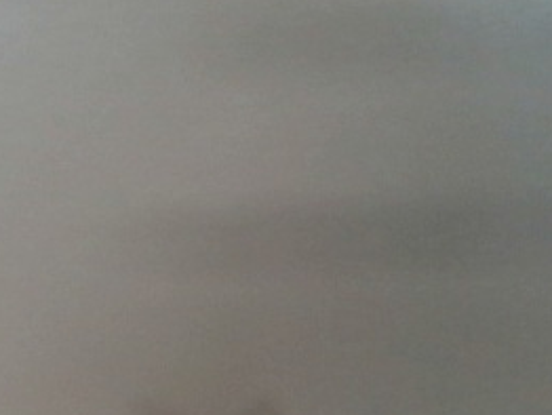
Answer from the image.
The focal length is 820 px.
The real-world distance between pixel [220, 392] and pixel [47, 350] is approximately 10.4 cm.
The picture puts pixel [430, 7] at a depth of 43.5 cm.
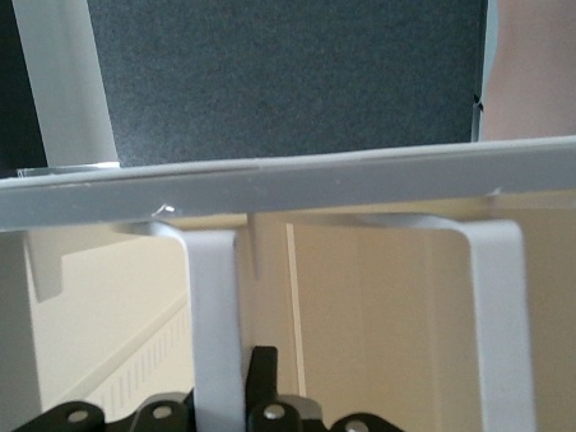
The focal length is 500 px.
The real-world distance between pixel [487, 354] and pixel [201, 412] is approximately 6.9 cm.
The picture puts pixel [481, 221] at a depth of 11.8 cm.
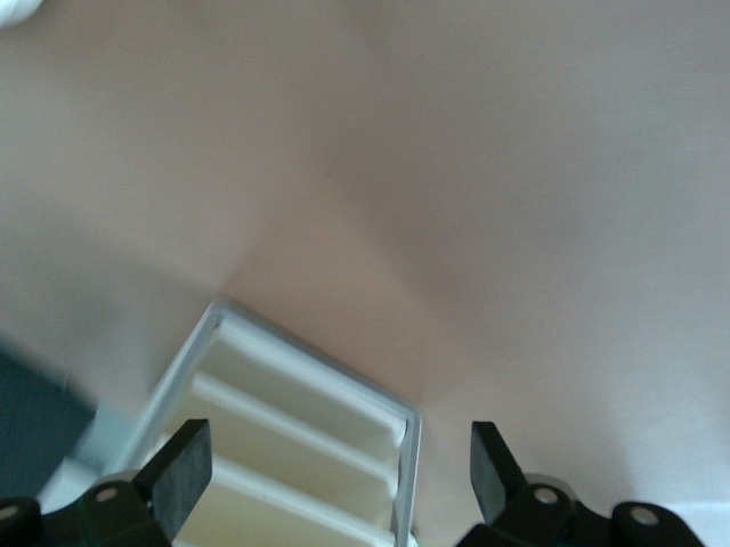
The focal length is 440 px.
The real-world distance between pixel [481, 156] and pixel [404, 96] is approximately 6.4 cm.
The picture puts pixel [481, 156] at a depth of 28.9 cm.
